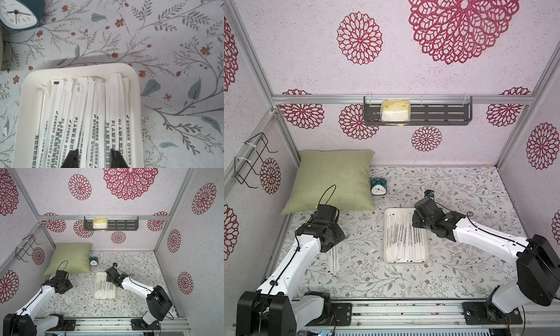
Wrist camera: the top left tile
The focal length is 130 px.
Question: Where along the depth axis is the storage box located at column 82, row 70, counting from the camera?
A. 0.117 metres
B. 0.064 metres
C. 0.394 metres
D. 0.215 metres
Answer: D

Question: What's the image-vertical offset of the storage box located at column 82, row 70 from the gripper's line in the wrist camera?
Answer: Up 0.010 metres

Question: Determine the left-right offset of the storage box located at column 82, row 70 from the fingertips.
A. right 0.020 metres
B. left 0.020 metres
Answer: B

